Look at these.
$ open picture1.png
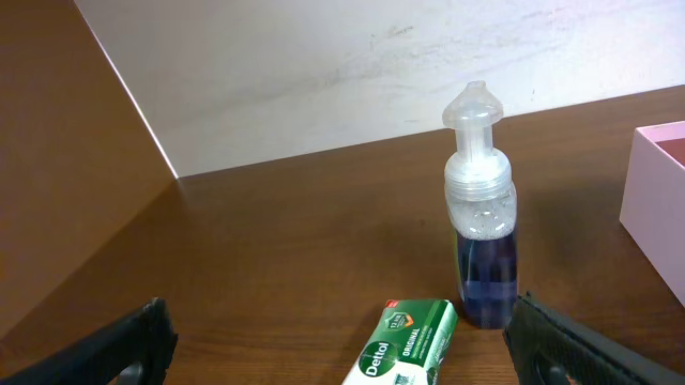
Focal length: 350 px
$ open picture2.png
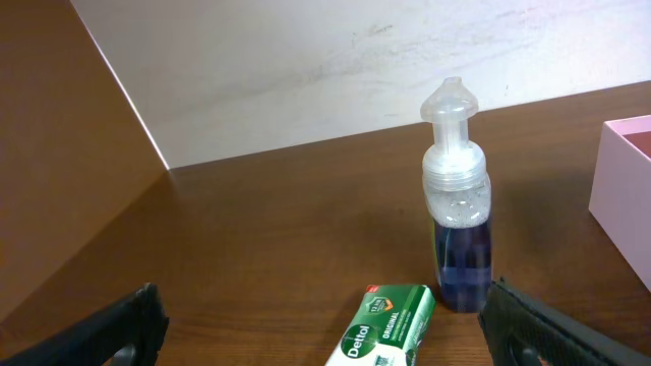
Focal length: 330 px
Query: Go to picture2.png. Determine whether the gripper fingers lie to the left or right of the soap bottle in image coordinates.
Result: left
